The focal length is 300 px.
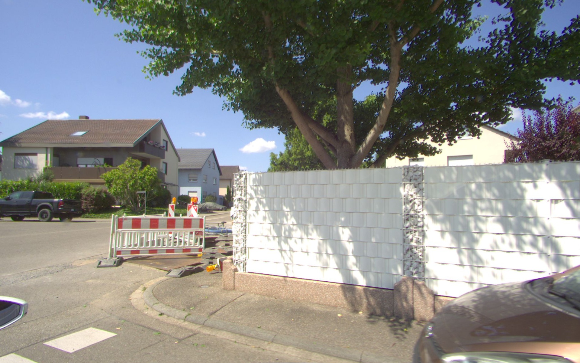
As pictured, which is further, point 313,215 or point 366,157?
point 366,157

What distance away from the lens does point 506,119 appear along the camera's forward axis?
19.1 feet

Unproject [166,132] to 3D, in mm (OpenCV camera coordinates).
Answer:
(-15468, -6527, 37028)

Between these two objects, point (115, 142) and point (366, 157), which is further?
point (115, 142)

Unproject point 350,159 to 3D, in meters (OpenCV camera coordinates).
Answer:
(1.16, -0.51, 5.71)

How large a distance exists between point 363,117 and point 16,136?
38.9m

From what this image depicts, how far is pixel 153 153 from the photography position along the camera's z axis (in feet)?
107

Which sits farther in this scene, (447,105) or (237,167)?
(237,167)

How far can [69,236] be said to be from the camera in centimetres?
1058

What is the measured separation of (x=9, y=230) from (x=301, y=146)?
24716 mm

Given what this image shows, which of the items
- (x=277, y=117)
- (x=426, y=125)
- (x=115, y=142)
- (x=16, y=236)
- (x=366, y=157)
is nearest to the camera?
(x=277, y=117)

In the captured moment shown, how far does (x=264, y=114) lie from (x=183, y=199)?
35806 mm

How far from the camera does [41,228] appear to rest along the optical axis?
44.4ft

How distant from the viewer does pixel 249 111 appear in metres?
4.78

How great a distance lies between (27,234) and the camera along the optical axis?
1112 centimetres

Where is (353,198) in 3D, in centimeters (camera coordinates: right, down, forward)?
(93, 16, 434)

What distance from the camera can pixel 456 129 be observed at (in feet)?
20.8

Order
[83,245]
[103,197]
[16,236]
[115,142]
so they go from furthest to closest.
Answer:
[115,142] → [103,197] → [16,236] → [83,245]

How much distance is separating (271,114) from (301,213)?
1619 mm

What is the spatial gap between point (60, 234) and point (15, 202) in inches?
537

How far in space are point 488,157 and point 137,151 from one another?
1322 inches

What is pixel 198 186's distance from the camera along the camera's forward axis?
4986cm

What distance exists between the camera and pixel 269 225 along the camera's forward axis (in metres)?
4.88
